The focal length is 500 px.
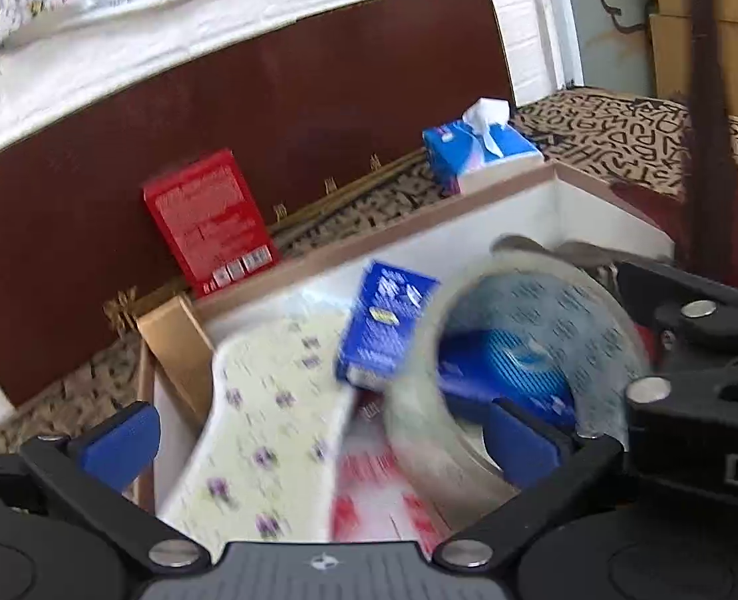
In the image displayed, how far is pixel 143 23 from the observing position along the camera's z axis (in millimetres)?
378

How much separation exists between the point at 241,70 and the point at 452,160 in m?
0.224

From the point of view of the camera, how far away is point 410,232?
0.285 meters

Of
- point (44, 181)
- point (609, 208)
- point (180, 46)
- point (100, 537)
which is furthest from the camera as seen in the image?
point (180, 46)

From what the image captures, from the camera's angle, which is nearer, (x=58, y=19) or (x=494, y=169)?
(x=58, y=19)

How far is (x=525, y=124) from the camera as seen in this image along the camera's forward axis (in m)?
0.613

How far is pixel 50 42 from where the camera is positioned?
1.077 ft

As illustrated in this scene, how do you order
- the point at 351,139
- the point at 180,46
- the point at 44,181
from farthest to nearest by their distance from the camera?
the point at 351,139
the point at 180,46
the point at 44,181

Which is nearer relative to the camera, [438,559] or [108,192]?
[438,559]

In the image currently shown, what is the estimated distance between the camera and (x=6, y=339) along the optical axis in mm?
366

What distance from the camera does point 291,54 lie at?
0.469 meters

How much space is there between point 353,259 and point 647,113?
1.735ft

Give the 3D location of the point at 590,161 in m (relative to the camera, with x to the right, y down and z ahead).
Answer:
(0.249, -0.152, 0.504)

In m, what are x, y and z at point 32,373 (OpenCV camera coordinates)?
(-0.314, 0.070, 0.391)

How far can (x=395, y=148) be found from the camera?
592 millimetres

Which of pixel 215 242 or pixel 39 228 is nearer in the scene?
pixel 39 228

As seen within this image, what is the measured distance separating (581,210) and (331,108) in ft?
1.035

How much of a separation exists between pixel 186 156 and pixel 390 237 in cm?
25.7

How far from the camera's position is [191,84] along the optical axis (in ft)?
1.361

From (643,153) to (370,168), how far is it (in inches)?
12.73

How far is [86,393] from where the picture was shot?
1.263 ft

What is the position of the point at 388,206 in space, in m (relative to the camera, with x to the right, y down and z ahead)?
(0.021, -0.098, 0.522)

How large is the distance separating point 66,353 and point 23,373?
4.9cm
